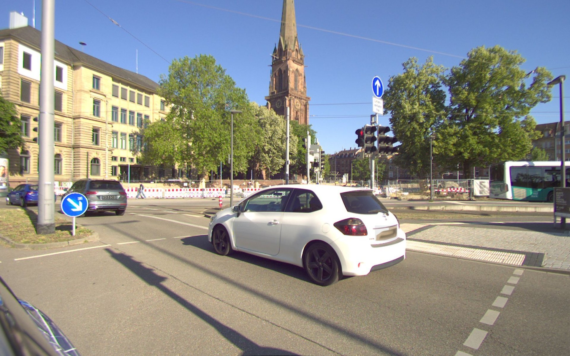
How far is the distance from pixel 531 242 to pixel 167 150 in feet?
135

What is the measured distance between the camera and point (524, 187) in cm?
2202

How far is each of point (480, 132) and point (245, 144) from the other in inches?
1334

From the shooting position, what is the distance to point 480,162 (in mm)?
42296

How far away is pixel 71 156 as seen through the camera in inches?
1803

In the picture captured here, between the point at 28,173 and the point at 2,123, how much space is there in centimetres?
1110

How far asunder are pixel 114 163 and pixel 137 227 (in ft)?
160

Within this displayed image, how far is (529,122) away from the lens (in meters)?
42.4

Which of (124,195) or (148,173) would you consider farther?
(148,173)

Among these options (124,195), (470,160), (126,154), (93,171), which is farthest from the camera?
(126,154)

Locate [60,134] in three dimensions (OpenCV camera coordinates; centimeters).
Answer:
(-3327, -625, 4473)

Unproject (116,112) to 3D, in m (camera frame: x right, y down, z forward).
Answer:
(-29.16, -11.13, 52.73)

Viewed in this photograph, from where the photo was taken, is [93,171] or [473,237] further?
[93,171]

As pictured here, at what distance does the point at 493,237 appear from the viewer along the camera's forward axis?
7866 millimetres

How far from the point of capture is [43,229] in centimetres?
755

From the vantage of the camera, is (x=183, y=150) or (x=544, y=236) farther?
(x=183, y=150)

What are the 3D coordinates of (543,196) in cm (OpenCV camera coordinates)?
(1937, 140, 2180)

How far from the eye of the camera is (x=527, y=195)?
21998mm

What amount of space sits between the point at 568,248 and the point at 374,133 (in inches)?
197

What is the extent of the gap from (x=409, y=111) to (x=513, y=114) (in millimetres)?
12506

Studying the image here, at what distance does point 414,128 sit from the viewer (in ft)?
138

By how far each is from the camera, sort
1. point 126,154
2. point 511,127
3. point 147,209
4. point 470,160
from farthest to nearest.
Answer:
point 126,154 → point 470,160 → point 511,127 → point 147,209

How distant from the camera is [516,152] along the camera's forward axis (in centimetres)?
3746
